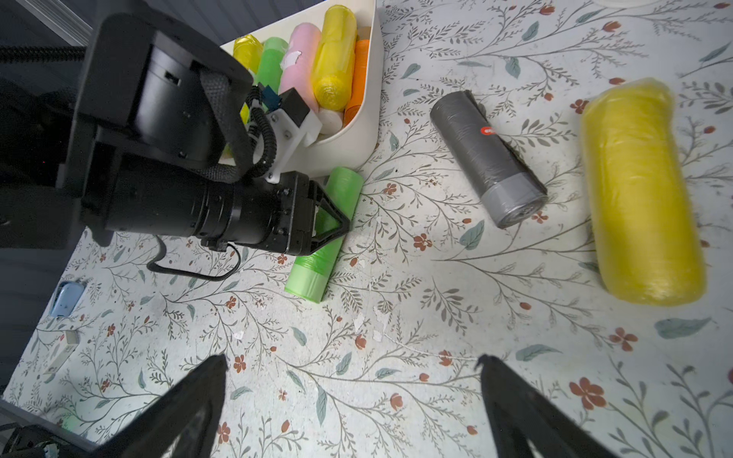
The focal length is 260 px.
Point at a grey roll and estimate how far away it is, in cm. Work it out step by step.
Location: (488, 158)
Endpoints: (447, 94), (527, 217)
Size in pixels = √((527 − 447)² + (217 − 94)²) = 147 px
Real size ≈ 14.8 cm
Depth = focal length × real size / size in pixels = 260 × 14.8 / 147 = 26.2 cm
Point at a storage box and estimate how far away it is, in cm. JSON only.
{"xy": [356, 139], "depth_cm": 29.2}
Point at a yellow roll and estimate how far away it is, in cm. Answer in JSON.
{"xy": [638, 190], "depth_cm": 18.8}
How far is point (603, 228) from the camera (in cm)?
19.9
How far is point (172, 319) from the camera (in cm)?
37.2
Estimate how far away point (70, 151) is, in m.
0.12
